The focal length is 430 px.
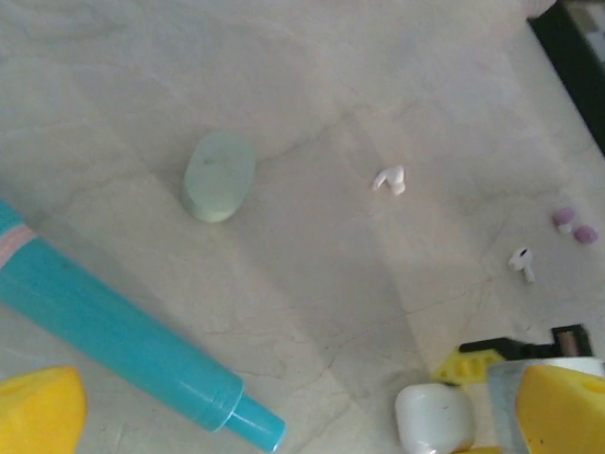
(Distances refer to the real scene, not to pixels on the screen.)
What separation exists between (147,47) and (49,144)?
102 mm

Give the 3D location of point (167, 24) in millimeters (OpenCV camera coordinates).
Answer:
(-102, -152, 320)

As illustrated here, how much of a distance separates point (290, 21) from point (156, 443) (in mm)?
338

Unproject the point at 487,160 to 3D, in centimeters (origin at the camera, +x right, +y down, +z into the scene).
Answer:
(18.2, -6.5, 42.5)

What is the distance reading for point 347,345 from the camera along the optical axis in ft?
0.968

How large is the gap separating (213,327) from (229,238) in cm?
5.9

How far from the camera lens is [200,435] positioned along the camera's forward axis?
238 mm

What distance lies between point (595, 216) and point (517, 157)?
0.391ft

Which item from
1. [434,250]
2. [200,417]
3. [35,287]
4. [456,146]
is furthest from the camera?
[456,146]

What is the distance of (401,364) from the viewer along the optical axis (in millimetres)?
308

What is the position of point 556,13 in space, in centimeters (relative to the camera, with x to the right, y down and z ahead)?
(31.3, -26.3, 52.8)

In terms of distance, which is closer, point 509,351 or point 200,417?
point 200,417

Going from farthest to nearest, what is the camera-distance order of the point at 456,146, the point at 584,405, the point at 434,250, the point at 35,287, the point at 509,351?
the point at 456,146 > the point at 434,250 > the point at 509,351 > the point at 35,287 > the point at 584,405

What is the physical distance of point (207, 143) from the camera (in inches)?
10.70

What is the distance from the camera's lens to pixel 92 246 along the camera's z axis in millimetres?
247

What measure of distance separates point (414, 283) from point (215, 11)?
0.881 ft

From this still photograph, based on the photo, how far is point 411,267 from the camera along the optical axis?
0.341 metres

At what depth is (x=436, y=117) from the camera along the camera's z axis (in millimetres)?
415

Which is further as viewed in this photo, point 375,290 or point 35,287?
point 375,290

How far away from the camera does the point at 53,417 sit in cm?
8.5

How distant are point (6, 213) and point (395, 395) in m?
0.259

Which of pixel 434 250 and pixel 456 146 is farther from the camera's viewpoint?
pixel 456 146

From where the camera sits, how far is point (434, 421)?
0.900 feet
